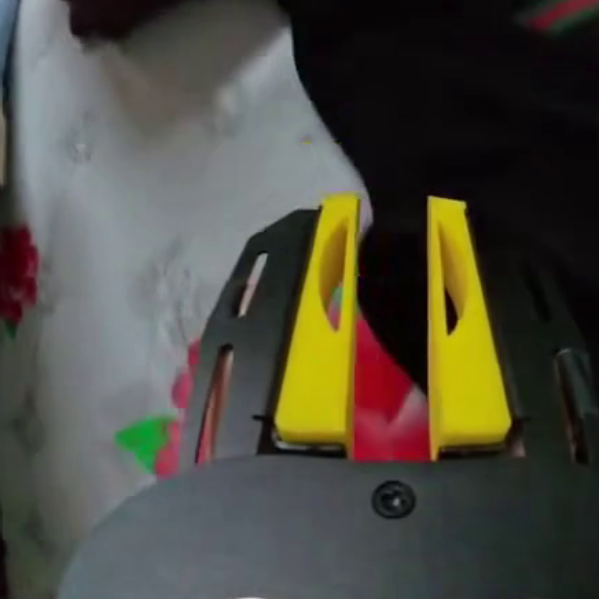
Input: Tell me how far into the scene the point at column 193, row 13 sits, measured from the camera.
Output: 11.3in
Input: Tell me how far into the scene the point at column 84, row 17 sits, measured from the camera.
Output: 10.5in
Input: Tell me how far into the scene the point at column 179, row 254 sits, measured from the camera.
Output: 11.2in
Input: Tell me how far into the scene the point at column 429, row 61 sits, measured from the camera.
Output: 8.7in
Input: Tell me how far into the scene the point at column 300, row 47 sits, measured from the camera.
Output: 10.1in
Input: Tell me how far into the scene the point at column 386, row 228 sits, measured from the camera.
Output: 9.2in
